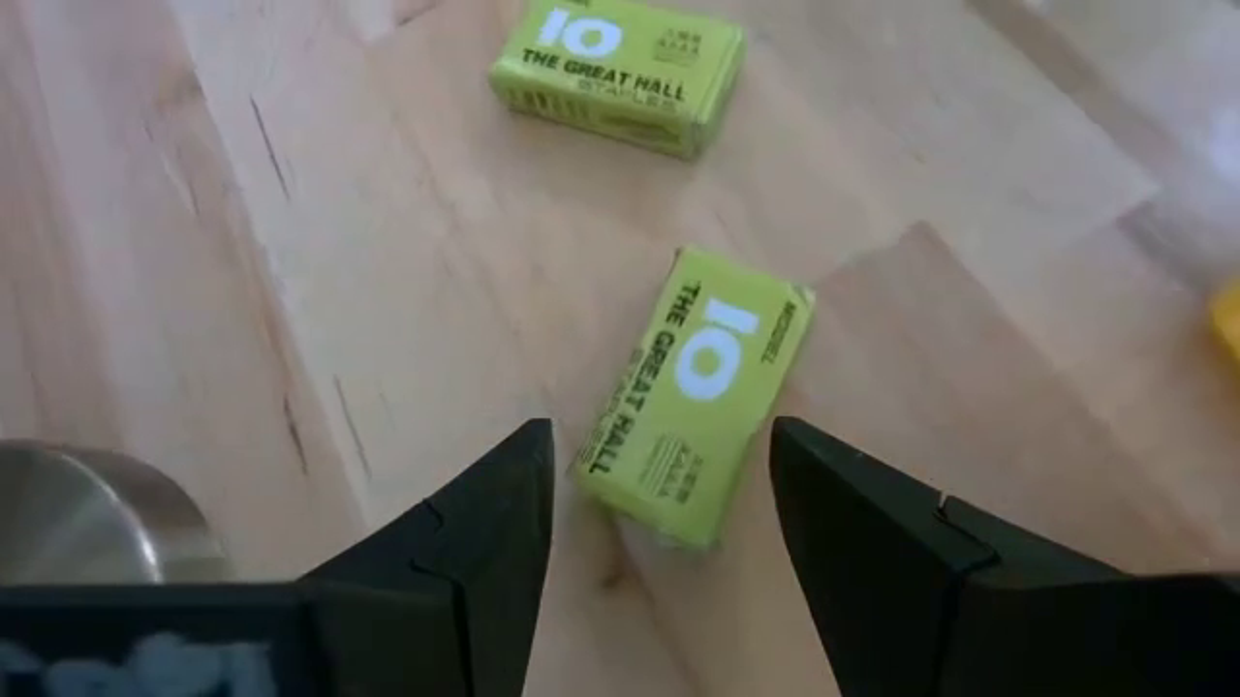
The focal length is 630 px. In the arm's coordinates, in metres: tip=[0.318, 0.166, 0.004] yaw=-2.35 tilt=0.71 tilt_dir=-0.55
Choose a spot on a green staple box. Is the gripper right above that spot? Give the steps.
Green staple box: pixel (694, 397)
Going straight down, the gripper lands at: (679, 454)
Offset right in the picture ≈ 0.003 m
Offset up in the picture ≈ 0.010 m
Picture right, in the arm's axes = (cos(yaw), sin(yaw)) = (cos(-2.35), sin(-2.35)) = (-0.703, -0.711)
Picture up, in the arm's axes = (-sin(yaw), cos(yaw)) = (0.711, -0.703)
Move = offset right × picture right + offset up × picture up = 0.003 × (-0.703, -0.711) + 0.010 × (0.711, -0.703) = (0.005, -0.009) m
Goal = tip + move = (0.318, 0.166) + (0.005, -0.009) = (0.323, 0.157) m
Length of the move = √(0.005² + (-0.009)²) = 0.010 m
Lined up (within 0.02 m)? 0.010 < 0.02, so yes
